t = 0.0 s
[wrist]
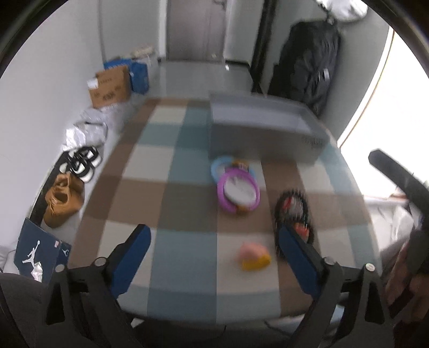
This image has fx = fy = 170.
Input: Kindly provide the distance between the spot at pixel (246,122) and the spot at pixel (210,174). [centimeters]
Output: Around 13.2 centimeters.
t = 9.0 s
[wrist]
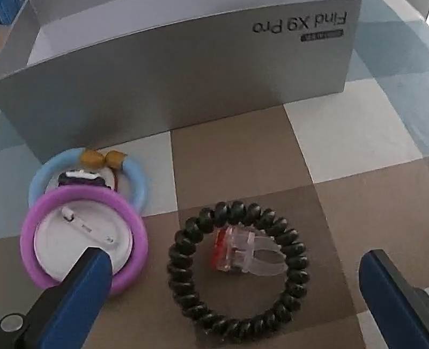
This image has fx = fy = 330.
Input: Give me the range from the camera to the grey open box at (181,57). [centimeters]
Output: Around 13.7 centimeters.
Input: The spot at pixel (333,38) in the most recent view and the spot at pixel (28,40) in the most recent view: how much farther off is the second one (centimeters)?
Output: Around 2.6 centimeters.
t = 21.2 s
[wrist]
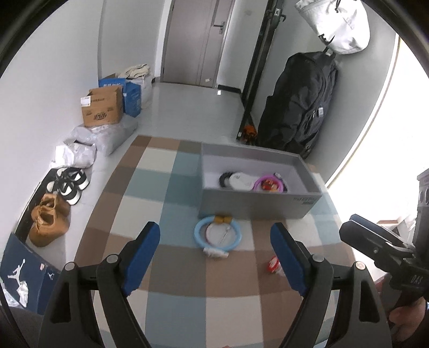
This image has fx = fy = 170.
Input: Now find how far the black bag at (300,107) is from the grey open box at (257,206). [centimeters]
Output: Around 39.1 centimeters.
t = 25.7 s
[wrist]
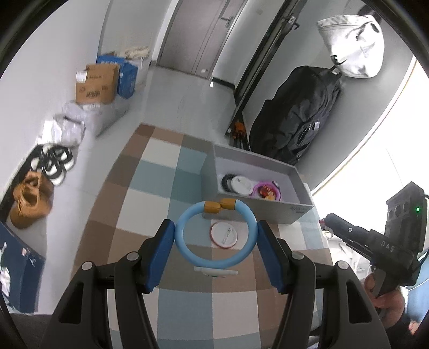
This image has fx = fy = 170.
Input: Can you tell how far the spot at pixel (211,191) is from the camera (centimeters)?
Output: Around 21.4 centimeters.
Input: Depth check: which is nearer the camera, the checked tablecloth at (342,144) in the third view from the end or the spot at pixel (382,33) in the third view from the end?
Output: The checked tablecloth at (342,144) in the third view from the end.
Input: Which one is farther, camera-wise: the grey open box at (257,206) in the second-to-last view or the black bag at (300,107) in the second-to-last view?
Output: The black bag.
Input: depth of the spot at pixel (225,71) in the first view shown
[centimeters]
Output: Around 167.9 centimeters.
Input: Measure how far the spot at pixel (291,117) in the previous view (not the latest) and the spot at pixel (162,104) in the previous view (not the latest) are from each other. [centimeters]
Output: Around 138.9 centimeters.
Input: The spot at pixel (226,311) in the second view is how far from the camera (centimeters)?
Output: Around 12.1 centimeters.
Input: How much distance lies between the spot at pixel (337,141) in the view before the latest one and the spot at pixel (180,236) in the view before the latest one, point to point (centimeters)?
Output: Around 50.3 centimeters.
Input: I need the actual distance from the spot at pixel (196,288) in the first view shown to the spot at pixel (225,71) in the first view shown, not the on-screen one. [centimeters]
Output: Around 212.4 centimeters.
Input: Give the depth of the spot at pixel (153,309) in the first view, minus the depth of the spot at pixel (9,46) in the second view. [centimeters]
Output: -3.3 centimeters.
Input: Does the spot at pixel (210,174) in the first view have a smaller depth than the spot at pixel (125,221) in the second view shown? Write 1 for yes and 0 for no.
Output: 0
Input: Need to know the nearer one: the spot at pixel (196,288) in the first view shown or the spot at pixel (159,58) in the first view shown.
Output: The spot at pixel (196,288) in the first view shown.
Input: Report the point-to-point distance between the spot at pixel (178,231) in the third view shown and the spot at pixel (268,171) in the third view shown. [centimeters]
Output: Around 19.2 centimeters.
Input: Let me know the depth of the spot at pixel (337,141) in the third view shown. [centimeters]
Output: Around 39.0 centimeters.
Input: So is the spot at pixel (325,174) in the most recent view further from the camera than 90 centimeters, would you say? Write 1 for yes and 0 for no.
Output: 0
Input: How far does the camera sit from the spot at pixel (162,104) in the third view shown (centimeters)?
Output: Around 146.2 centimeters.
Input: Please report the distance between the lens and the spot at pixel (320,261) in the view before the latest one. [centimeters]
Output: Around 6.4 centimeters.
